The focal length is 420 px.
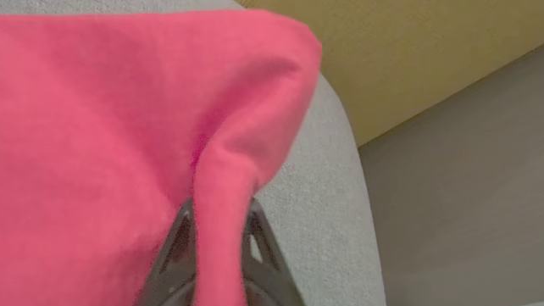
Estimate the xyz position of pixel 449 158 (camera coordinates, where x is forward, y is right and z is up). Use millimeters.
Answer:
(514, 203, -8)

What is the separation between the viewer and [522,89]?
0.473m

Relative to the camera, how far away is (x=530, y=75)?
0.469 m

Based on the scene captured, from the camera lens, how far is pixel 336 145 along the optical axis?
0.332 meters

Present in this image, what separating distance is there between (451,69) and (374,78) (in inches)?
3.10

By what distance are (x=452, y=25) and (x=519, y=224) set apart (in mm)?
215

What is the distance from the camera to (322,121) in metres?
0.335

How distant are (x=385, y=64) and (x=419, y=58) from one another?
32 millimetres

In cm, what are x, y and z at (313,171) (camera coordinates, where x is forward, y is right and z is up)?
(29.0, 2.8, -1.3)

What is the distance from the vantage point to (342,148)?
1.111ft

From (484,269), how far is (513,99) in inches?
7.48

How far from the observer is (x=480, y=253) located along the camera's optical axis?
48.3 centimetres

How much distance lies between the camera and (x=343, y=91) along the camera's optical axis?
48.6cm

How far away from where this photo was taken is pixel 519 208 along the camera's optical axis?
46.3 cm

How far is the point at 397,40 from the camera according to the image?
433mm

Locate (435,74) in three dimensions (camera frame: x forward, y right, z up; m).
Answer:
(0.479, 0.172, 0.084)
